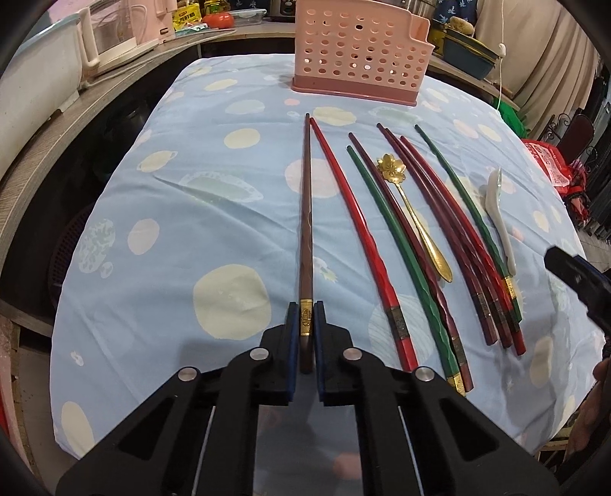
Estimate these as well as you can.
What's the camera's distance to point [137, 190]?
16.6cm
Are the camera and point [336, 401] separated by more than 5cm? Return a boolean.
True
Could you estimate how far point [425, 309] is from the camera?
13.0cm
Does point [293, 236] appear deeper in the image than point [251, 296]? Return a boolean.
True
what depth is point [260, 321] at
12.3cm
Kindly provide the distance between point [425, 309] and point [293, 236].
9.7cm
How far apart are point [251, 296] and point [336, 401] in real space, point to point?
8.1cm
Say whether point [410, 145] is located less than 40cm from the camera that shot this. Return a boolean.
True
